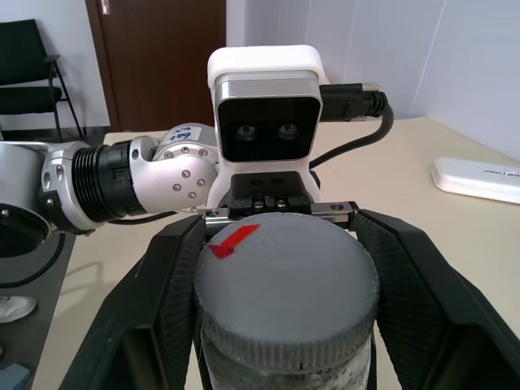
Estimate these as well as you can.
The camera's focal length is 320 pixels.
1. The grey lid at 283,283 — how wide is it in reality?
4.3 cm
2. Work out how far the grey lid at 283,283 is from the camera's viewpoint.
7.7 cm
